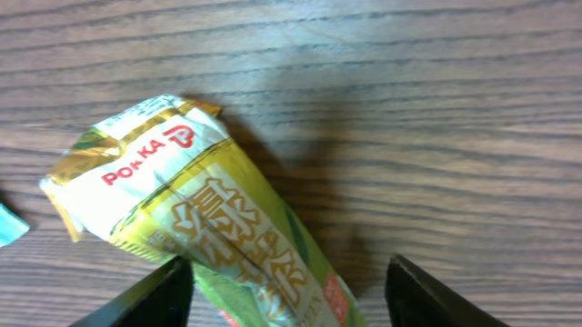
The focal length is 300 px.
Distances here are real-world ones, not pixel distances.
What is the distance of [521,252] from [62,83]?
0.730ft

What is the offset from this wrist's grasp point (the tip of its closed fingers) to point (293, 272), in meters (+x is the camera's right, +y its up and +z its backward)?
(0.002, -0.003, -0.006)

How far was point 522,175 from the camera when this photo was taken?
0.13 meters

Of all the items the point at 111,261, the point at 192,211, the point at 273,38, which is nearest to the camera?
the point at 192,211

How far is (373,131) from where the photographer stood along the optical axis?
0.416 ft

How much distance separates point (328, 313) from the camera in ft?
0.35

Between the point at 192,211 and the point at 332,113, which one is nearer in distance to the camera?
the point at 192,211

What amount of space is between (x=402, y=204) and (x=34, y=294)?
0.20 meters

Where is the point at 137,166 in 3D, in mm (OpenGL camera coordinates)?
(-44, -1, -86)

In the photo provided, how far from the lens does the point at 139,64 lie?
126 mm

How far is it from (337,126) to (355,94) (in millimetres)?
15

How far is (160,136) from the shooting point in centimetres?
9.1

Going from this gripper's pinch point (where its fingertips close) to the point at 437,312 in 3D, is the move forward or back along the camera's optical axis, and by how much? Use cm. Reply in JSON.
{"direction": "back", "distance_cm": 3.2}

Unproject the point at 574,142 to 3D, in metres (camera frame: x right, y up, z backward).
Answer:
(0.120, 0.008, -0.123)

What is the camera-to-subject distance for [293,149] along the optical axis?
0.428 feet

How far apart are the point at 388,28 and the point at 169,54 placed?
0.299ft

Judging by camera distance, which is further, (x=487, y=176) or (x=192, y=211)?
(x=487, y=176)

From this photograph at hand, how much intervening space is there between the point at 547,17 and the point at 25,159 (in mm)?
234

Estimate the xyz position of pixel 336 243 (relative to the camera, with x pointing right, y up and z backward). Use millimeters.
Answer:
(23, -39, -140)

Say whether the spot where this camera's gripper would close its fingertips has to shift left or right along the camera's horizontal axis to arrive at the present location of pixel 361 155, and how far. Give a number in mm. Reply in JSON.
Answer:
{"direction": "right", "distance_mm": 32}

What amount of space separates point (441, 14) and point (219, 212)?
0.11m

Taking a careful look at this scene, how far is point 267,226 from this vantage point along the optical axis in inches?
3.88

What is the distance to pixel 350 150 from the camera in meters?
0.13

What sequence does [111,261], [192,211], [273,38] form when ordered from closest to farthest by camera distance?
1. [192,211]
2. [273,38]
3. [111,261]

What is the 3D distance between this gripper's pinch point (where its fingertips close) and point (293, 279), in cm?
0.7

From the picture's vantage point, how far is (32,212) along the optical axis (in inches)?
5.71

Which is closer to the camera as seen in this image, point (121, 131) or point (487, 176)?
point (121, 131)
